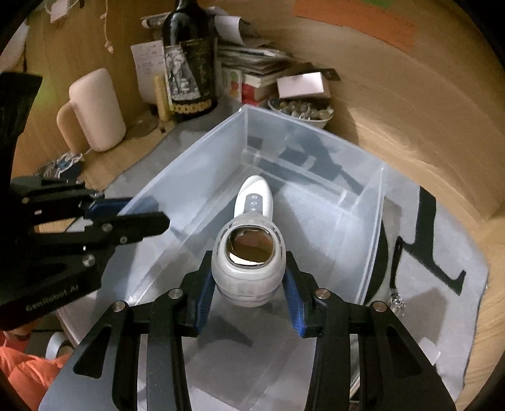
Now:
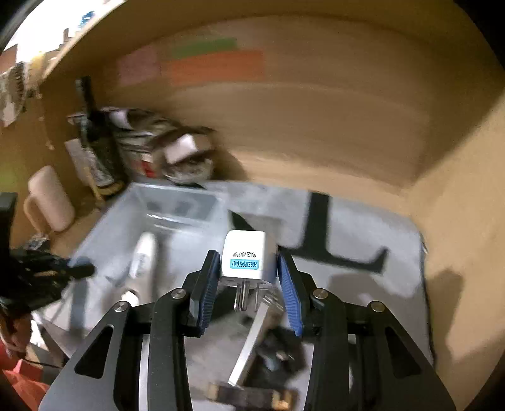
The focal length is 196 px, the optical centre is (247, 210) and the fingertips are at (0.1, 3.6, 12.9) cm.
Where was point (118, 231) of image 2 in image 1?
[204, 163]
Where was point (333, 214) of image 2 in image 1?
[436, 219]
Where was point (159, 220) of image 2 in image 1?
[265, 162]
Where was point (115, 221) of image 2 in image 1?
[207, 147]
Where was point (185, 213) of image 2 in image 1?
[302, 164]
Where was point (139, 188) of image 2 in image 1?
[248, 111]
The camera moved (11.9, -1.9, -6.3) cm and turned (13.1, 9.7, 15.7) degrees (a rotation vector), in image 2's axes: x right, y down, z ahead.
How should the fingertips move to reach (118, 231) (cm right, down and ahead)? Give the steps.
Same point in image 1: (204, 163)
Lens distortion: too large to triangulate
Depth ~ 24.7 cm
Right of the camera ~ -19.4 cm
Down from the camera ~ 3.2 cm
From the fingertips = (right, down, depth) - fingertips = (-19.4, 3.2, 24.7) - (0.1, 3.6, 12.9) = (-19.5, -0.4, 11.8) cm
Between the fingers? no
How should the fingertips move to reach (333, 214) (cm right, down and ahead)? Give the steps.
Same point in image 1: (436, 219)
Lens distortion: too large to triangulate
Depth ~ 30.9 cm
Right of the camera ~ 14.5 cm
Down from the camera ~ 0.7 cm
From the fingertips = (right, down, depth) - fingertips = (14.5, 0.7, 30.9) - (0.1, 3.6, 12.9) = (14.4, -2.9, 18.0) cm
Between the fingers? no
